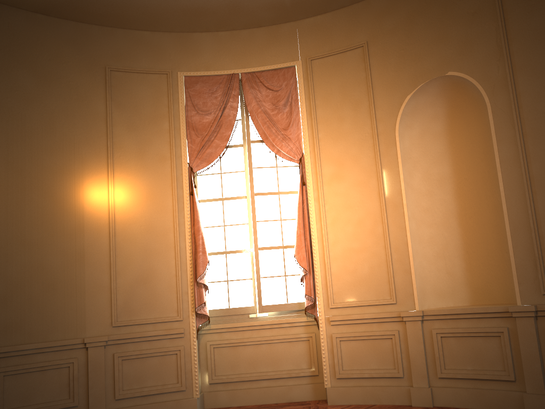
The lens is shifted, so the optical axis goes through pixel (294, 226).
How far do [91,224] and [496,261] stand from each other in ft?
13.4

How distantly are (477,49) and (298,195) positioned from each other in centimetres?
224

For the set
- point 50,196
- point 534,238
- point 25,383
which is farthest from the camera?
point 50,196

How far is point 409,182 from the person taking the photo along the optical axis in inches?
191

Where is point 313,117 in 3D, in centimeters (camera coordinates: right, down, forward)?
(22, -121, 524)

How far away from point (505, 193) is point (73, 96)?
4.41 metres

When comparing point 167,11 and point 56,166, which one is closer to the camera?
point 56,166

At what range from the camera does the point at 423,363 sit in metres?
4.48

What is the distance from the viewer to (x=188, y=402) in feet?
15.9

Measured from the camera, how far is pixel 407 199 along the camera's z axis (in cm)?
478

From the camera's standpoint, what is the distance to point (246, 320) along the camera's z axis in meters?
5.23

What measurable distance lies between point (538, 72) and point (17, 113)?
4845 millimetres

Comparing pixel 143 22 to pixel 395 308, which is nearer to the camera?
pixel 395 308

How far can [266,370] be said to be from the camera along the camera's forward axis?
5174 millimetres

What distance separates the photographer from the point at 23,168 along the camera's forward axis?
15.2ft

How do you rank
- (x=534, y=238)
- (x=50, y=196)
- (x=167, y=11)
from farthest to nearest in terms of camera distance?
1. (x=167, y=11)
2. (x=50, y=196)
3. (x=534, y=238)

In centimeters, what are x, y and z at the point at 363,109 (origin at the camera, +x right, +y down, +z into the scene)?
(74, -125, 507)

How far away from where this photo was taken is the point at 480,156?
474 centimetres

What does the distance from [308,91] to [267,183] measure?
3.72ft

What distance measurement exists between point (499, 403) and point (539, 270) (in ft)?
3.97

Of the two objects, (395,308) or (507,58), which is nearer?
(507,58)

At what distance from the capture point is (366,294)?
4843mm

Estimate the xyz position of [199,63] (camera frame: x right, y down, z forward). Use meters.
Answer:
(-1.10, -1.88, 5.47)
